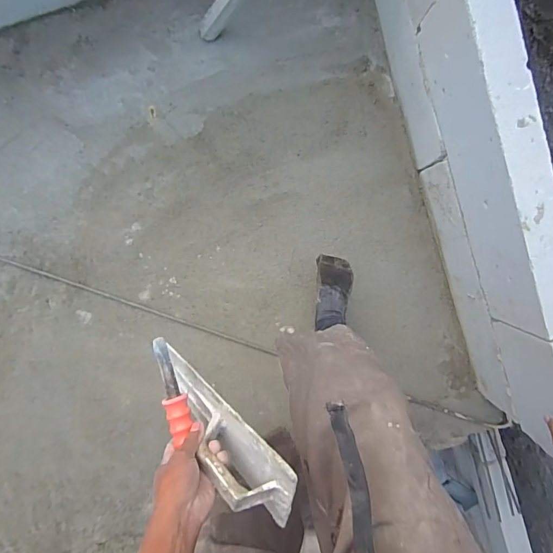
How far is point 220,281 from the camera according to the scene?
1.053 meters

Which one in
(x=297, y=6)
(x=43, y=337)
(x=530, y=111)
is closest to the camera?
(x=530, y=111)

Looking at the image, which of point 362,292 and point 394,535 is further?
point 362,292

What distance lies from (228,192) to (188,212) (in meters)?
0.112

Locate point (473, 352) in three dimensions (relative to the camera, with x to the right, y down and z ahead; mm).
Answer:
(498, 190, 983)

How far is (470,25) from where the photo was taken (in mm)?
577

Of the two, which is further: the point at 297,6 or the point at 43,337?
the point at 43,337

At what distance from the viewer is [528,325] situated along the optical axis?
676 millimetres

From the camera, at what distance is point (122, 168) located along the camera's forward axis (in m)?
1.036

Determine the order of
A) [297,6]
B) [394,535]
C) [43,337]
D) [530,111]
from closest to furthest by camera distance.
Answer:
[394,535] → [530,111] → [297,6] → [43,337]

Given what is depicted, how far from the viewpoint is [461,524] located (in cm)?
48.7

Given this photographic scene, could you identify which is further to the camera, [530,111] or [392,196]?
[392,196]

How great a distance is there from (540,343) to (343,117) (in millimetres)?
676

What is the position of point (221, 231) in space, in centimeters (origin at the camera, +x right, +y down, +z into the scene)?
(-13.2, -11.6, 104.2)

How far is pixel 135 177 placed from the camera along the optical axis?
3.408ft

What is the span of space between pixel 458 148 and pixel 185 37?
71.0 centimetres

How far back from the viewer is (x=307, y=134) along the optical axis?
1002 millimetres

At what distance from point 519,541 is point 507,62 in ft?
4.364

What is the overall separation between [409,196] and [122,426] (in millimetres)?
943

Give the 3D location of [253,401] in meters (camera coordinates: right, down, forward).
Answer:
(-0.054, 0.320, 1.077)

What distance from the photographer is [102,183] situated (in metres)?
1.043

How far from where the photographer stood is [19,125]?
1037mm

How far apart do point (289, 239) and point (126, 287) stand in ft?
1.380
